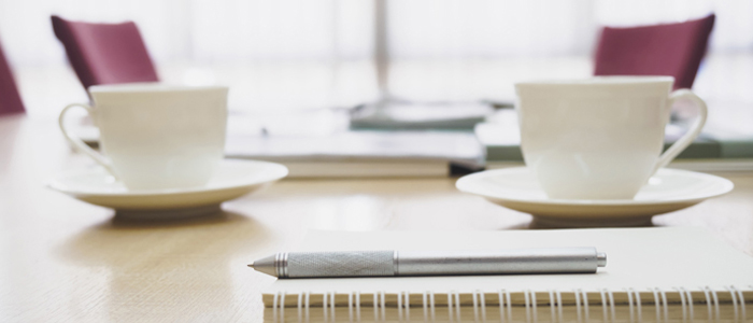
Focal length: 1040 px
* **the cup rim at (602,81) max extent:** 8.4 centimeters.
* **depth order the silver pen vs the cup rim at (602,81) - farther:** The cup rim.
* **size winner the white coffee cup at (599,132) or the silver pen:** The silver pen.
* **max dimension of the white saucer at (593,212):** 14.5 centimeters.
